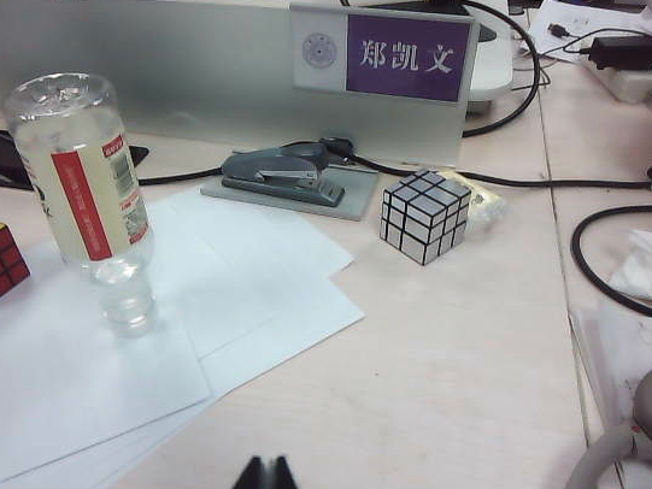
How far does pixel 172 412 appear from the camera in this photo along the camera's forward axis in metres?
0.39

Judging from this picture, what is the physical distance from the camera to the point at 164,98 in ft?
2.20

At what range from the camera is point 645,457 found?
0.34m

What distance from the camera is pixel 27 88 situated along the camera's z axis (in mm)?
335

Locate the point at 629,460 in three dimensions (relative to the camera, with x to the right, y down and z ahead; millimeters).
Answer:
(197, 140, 358)

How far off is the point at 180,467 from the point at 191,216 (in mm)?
279

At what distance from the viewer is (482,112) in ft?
2.42

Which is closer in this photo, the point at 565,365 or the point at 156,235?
the point at 565,365

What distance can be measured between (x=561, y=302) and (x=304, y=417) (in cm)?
24.3

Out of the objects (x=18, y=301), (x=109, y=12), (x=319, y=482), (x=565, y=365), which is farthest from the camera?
(x=109, y=12)

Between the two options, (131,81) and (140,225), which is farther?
(131,81)

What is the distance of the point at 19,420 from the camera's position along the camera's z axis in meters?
0.38

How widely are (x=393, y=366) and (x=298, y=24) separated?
36.0cm

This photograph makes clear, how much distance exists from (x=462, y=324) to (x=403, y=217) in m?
0.11

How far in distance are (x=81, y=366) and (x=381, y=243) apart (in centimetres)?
28.4

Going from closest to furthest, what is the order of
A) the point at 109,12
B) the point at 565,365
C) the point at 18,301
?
the point at 565,365 < the point at 18,301 < the point at 109,12

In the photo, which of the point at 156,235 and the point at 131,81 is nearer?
the point at 156,235

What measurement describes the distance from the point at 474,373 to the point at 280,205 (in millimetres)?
269

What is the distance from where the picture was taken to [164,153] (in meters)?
0.67

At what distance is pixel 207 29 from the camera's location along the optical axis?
599 mm

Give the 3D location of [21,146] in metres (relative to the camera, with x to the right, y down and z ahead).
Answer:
(-0.181, -0.058, 0.325)

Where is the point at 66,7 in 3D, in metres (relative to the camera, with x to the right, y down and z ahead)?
(-0.292, -0.267, 0.620)

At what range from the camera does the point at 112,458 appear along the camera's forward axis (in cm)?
36.3
